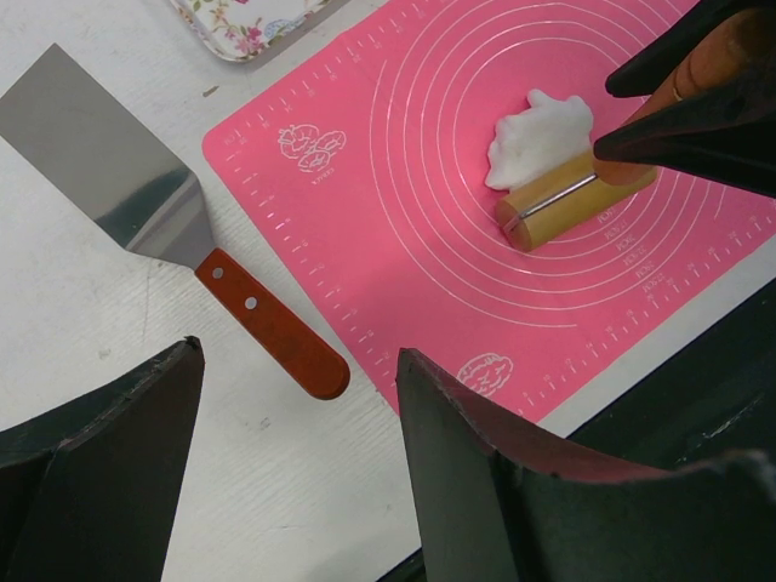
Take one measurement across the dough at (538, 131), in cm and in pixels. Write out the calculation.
Actual size ≈ 7.4 cm
Edges: (490, 159), (586, 104)
Size in pixels = √((586 - 490)² + (159 - 104)²) = 111 px
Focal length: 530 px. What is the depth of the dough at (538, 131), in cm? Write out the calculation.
Distance from the camera = focal length · actual size / size in pixels = 530 · 7.4 / 111 = 35.3 cm
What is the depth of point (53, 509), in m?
0.07
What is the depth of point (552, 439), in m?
0.08
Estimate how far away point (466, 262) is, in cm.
36.8
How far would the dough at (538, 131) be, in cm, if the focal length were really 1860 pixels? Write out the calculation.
Distance from the camera = focal length · actual size / size in pixels = 1860 · 7.4 / 111 = 124.0 cm
